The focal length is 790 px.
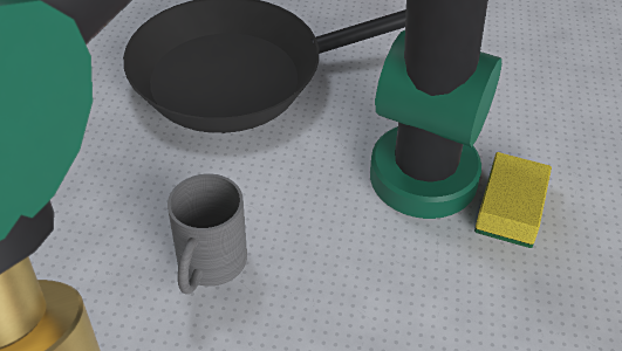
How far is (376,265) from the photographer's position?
815 mm

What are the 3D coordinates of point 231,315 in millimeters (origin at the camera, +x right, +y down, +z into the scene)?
(-76, 135, 773)

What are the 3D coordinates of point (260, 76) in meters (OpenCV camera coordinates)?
(-0.064, -0.126, 1.006)

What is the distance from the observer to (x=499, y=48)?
1.058m

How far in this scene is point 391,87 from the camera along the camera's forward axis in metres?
0.764

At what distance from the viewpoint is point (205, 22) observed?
3.468 feet

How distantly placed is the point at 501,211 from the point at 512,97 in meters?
0.225

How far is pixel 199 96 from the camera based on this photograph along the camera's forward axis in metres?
0.979

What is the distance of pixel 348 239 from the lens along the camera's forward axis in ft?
2.745

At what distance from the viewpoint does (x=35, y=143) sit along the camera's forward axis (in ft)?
0.972

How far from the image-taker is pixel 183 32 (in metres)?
1.048

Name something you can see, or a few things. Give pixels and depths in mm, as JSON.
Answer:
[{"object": "sponge", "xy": [513, 200], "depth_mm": 830}, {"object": "mug", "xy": [212, 245], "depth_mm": 747}, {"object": "pan", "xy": [231, 60], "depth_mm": 1027}]
